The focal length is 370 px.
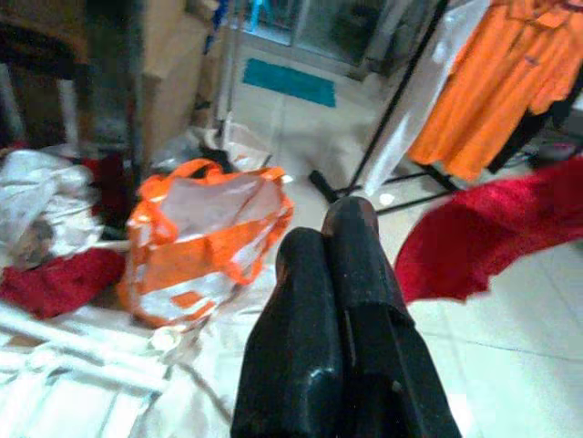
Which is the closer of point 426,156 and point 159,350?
point 159,350

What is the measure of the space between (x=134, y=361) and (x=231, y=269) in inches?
10.03

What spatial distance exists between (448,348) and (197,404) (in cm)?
68.7

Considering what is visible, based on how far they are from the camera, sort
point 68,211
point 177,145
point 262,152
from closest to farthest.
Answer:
point 68,211, point 177,145, point 262,152

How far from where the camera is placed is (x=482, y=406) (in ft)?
3.017

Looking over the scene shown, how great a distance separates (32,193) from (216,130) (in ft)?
2.028

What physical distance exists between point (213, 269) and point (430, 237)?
15.93 inches

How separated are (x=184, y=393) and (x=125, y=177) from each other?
0.478 metres

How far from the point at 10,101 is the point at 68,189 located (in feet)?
0.707

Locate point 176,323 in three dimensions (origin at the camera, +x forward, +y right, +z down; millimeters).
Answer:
(793, -253, 224)

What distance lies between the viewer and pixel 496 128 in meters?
1.336

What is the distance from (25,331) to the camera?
65.5 centimetres

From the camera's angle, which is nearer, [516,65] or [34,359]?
[34,359]

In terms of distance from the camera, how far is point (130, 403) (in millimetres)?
684

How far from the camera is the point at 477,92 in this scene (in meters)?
1.314

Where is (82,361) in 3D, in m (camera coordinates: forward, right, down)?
(0.674, -0.388, 0.262)

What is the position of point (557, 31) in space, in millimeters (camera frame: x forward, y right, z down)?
(1115, 799, -569)

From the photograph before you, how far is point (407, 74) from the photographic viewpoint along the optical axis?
39.09 inches

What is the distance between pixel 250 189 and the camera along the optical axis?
2.880ft

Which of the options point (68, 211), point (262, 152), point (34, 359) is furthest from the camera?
point (262, 152)

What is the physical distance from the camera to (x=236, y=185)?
2.784 ft

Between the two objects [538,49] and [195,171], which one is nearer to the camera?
[195,171]

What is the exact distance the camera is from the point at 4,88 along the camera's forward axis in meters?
0.766
